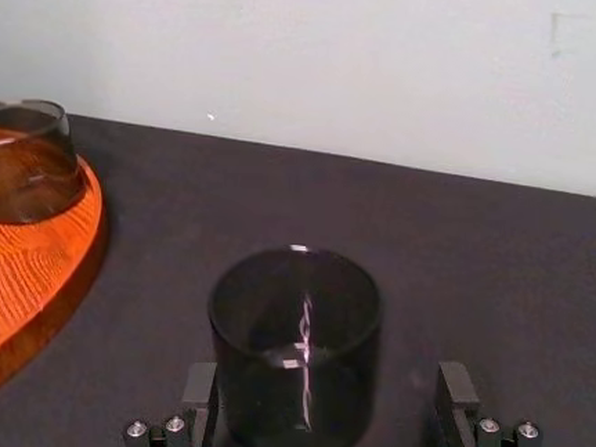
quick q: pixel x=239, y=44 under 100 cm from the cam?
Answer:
yes
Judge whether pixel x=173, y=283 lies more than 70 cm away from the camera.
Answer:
no
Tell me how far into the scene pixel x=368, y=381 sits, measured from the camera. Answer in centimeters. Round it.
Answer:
Estimated at 20 cm.
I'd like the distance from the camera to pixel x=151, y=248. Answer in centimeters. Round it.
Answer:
I'd estimate 33 cm.
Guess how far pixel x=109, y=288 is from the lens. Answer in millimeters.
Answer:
Approximately 300 mm.
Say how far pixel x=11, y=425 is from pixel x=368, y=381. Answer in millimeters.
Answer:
Best guess: 150 mm.
